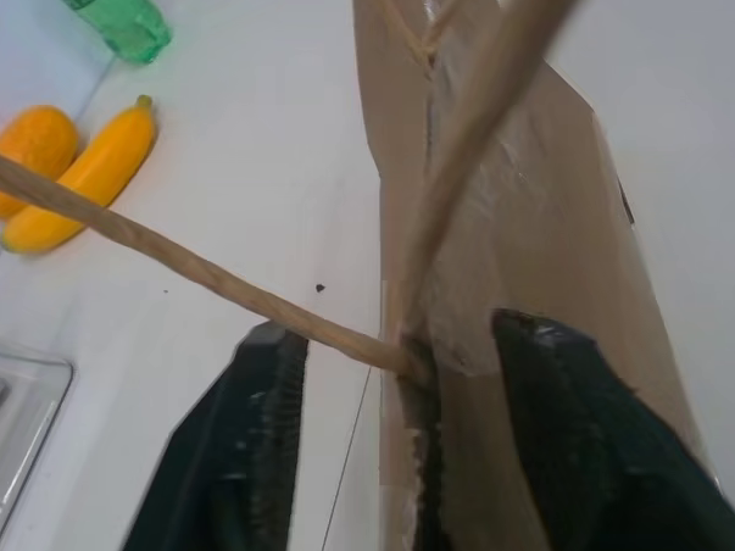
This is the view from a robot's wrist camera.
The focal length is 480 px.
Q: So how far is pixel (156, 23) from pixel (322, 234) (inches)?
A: 14.5
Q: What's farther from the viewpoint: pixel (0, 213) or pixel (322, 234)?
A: pixel (0, 213)
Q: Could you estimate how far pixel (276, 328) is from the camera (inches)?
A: 3.3
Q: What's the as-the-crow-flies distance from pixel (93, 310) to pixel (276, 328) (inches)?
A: 12.4
